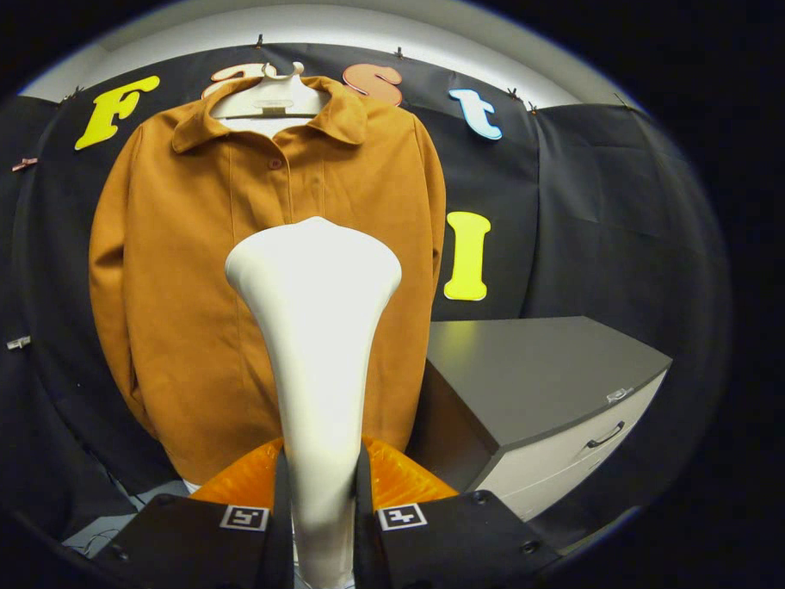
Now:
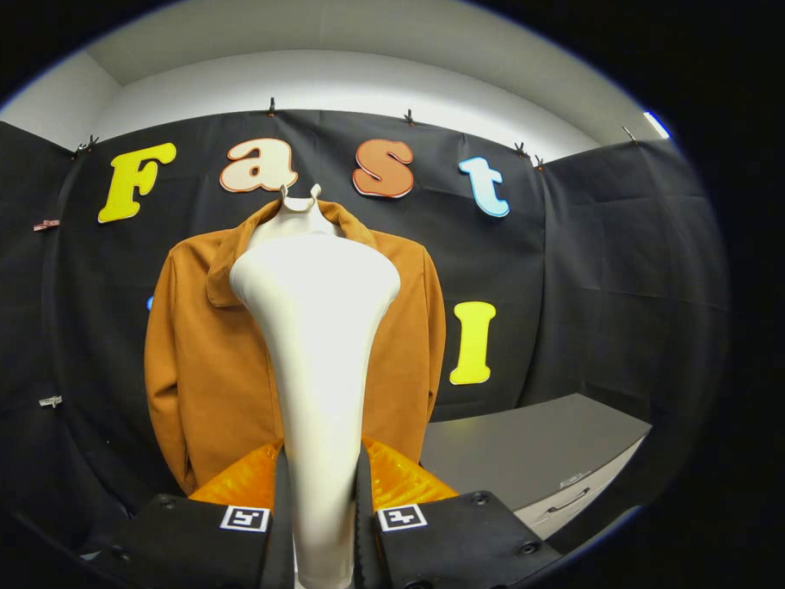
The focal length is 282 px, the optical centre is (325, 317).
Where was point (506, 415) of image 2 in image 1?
[510, 325]
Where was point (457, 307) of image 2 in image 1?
[450, 215]
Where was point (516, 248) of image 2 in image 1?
[509, 171]
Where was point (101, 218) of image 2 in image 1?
[77, 145]
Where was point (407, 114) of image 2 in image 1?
[397, 51]
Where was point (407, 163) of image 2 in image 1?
[395, 83]
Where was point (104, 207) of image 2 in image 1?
[82, 136]
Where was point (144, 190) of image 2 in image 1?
[123, 115]
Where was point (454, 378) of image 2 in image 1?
[448, 291]
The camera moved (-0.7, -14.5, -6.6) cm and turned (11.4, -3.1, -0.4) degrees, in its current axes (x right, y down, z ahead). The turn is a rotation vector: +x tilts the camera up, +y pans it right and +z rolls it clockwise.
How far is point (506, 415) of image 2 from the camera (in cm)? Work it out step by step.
In image 1: (510, 325)
Lens distortion: too large to triangulate
Estimated depth ≈ 48.0 cm
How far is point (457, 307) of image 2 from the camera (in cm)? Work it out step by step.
In image 1: (450, 215)
Lens distortion: too large to triangulate
Estimated depth ≈ 86.0 cm
